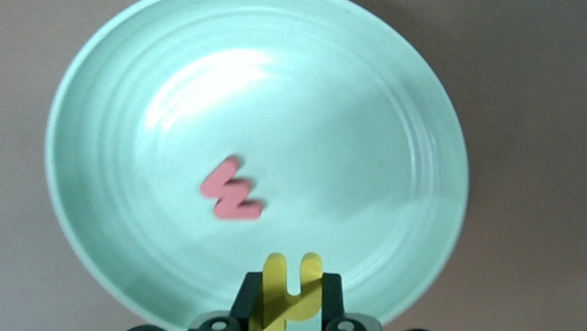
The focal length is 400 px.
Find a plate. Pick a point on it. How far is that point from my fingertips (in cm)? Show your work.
Where the fingertips would meet: at (292, 308), depth ≈ 16.4 cm
Plate: at (265, 78), depth ≈ 18.6 cm
Ahead = object depth - fingertip depth = 18.6 - 16.4 = 2.2 cm
Right of the fingertips ≈ -1.4 cm
Down from the fingertips ≈ -9.9 cm
Straight-line distance = √(ahead² + right² + down²) = √(2.2² + (-1.4)² + (-9.9)²) = 10.2 cm
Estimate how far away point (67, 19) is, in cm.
18.6
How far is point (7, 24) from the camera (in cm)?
18.8
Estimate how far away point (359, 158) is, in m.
0.202
